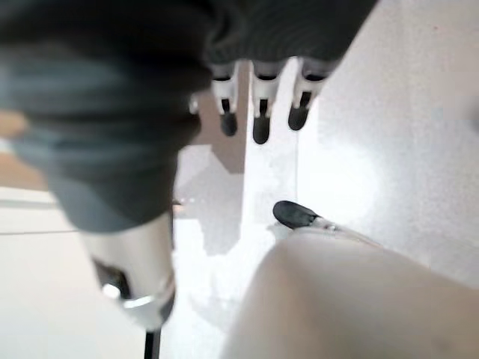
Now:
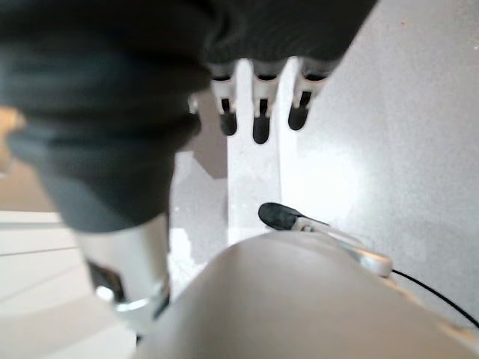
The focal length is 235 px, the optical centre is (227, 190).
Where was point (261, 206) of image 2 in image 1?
[276, 203]
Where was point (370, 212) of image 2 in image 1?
[387, 218]
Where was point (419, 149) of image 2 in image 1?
[443, 157]
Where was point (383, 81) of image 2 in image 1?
[411, 85]
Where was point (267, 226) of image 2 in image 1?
[281, 225]
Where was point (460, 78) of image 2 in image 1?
out of view
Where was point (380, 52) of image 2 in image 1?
[410, 56]
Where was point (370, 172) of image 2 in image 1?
[391, 177]
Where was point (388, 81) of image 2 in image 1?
[416, 86]
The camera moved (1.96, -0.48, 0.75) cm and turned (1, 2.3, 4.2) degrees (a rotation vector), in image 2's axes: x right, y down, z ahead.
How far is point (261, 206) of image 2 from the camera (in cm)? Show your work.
Match in image 1: (276, 203)
Lens distortion: small
Without the rotation = (276, 203) rotated by (-1, -2.3, -4.2) degrees = (267, 204)
Shift in x = 267 - 261 = 6 px, too small to triangulate
Depth by eye ≈ 66.1 cm
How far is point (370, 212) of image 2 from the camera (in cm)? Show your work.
Match in image 1: (387, 218)
Lens distortion: small
Without the rotation = (387, 218) rotated by (-1, -2.3, -4.2) degrees = (376, 210)
Shift in x = 376 - 370 = 6 px, too small to triangulate
Depth by eye ≈ 59.8 cm
